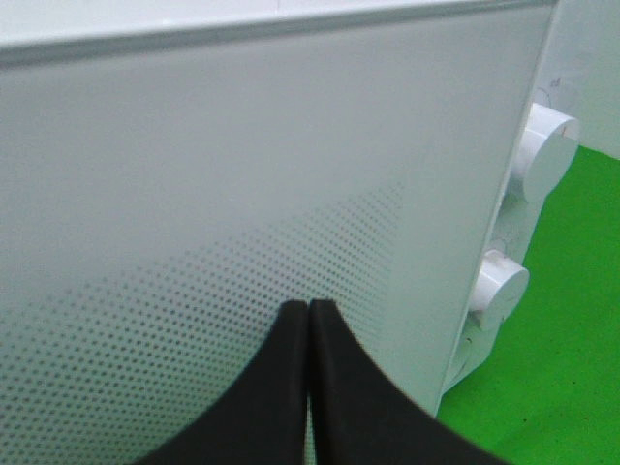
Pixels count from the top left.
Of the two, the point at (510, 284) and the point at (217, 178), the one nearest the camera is the point at (217, 178).
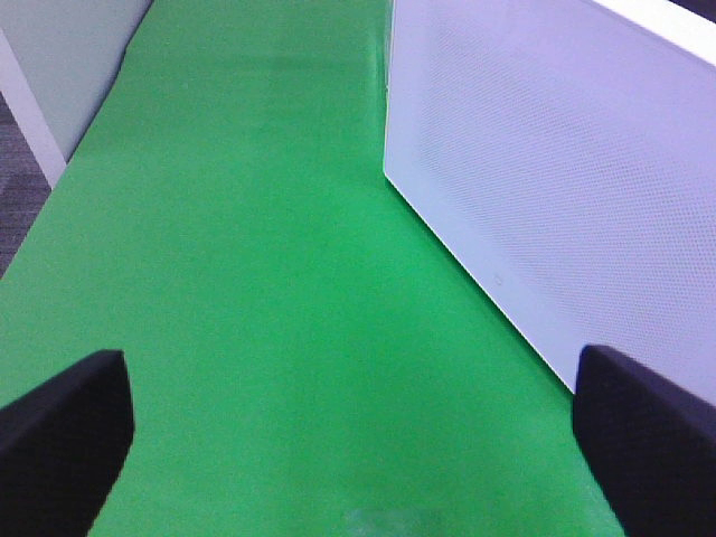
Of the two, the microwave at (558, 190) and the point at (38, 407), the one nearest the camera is the point at (38, 407).
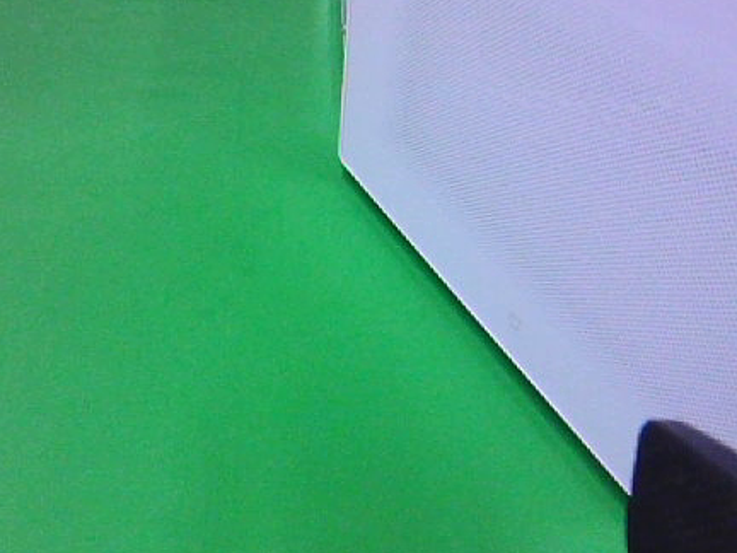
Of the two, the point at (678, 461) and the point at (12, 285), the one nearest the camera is the point at (678, 461).
